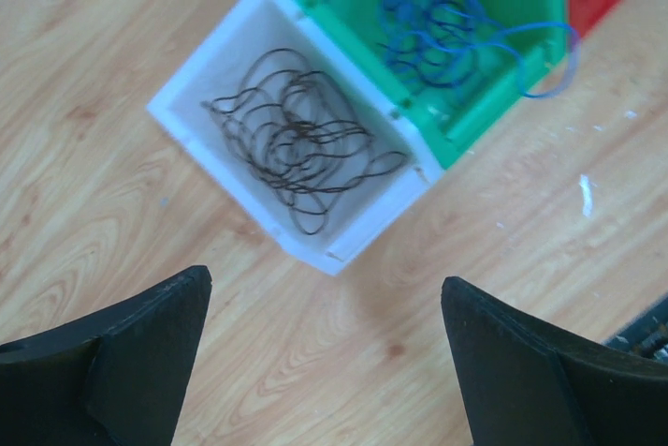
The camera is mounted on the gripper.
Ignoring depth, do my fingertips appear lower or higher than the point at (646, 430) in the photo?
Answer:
higher
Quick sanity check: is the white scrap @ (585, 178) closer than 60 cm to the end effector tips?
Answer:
yep
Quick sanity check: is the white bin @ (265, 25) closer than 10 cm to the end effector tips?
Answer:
nope
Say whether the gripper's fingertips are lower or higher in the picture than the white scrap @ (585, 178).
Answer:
lower
